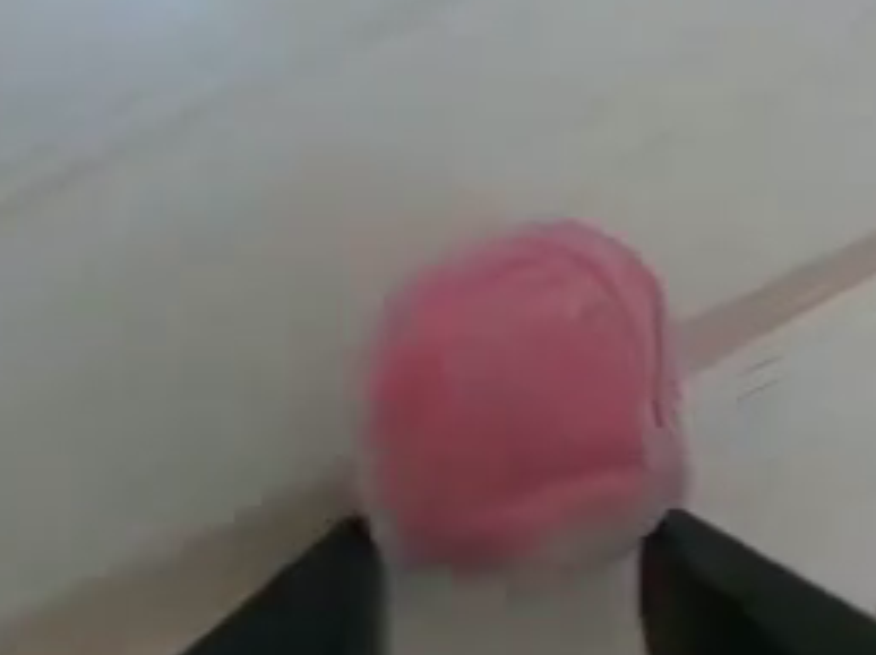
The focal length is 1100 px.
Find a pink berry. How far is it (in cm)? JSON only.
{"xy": [521, 395], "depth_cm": 10.8}
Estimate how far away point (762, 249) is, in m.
0.116
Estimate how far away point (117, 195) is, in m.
0.107
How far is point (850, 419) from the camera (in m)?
0.119
